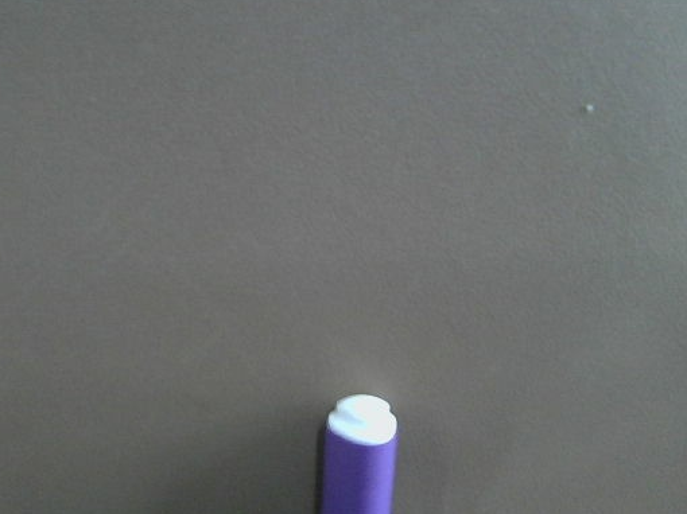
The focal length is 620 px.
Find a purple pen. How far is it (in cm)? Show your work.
Pixel: (357, 501)
Opposite edges: (320, 486), (393, 492)
Apparent size = sqrt((393 - 320)^2 + (492 - 486)^2) = 73 px
Actual size ≈ 1.6 cm
Depth = focal length * actual size / apparent size = 620 * 1.6 / 73 = 13.6 cm
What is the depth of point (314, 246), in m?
0.14
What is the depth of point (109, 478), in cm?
14.8
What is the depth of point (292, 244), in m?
0.14
